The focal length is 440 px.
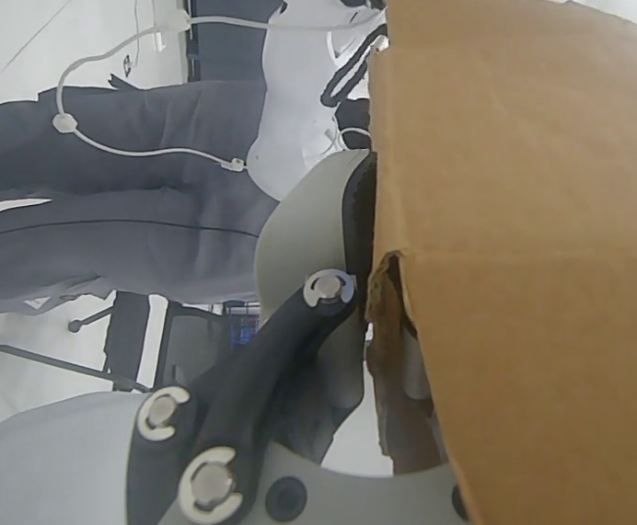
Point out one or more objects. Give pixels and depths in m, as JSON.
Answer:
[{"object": "long box-shaped carton", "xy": [597, 262], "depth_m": 0.066}]

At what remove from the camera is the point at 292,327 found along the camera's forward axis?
0.09 meters

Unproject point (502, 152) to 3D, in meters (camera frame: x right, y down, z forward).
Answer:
(0.037, -0.022, 0.084)

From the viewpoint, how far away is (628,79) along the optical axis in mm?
100

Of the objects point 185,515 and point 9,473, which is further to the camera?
point 9,473

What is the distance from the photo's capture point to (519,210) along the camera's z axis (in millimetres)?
73

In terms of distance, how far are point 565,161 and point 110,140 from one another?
91.6 centimetres

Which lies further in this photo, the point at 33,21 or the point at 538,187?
the point at 33,21

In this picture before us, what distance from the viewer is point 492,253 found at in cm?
6.8

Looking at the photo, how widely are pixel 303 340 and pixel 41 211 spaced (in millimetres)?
905

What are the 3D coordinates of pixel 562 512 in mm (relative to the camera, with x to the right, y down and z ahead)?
(30, 32, 55)

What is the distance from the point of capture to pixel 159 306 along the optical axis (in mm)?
2548

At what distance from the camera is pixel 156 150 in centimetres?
85.7

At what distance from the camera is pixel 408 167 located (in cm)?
8.2

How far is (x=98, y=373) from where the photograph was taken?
188.2 cm

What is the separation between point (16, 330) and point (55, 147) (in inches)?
46.79

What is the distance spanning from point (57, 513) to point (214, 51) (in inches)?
167.98

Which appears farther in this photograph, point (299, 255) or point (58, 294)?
point (58, 294)
